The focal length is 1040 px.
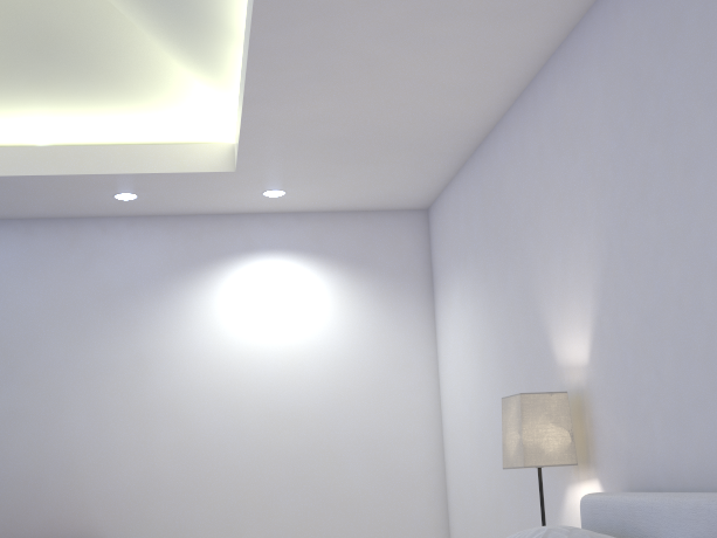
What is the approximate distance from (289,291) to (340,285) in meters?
0.31

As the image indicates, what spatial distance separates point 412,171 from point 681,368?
267cm

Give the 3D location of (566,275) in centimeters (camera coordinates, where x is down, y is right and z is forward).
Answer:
(3, 80, 402)

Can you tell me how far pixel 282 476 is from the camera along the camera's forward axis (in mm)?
5876

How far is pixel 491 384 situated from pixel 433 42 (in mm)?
1808

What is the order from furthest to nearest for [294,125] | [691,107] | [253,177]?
1. [253,177]
2. [294,125]
3. [691,107]

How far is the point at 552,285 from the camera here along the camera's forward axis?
4.18 metres

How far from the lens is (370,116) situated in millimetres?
4689

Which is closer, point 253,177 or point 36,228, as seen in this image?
point 253,177

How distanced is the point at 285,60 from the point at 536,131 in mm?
1084

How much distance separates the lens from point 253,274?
610cm

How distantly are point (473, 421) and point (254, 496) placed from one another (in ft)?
4.48

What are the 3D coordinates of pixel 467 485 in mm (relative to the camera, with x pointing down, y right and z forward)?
(1168, 586, 5536)

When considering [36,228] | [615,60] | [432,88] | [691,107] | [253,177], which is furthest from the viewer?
[36,228]

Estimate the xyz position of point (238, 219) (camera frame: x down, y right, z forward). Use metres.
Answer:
(-0.29, -0.72, 6.15)

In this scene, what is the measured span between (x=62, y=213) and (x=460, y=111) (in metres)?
2.48

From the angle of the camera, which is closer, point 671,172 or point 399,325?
point 671,172

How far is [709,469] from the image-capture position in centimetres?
293

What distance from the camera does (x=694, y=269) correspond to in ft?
9.89

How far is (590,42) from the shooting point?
3.77 m

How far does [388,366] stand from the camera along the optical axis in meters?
6.10

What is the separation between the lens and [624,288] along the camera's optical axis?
11.5 ft

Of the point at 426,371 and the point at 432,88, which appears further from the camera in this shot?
the point at 426,371
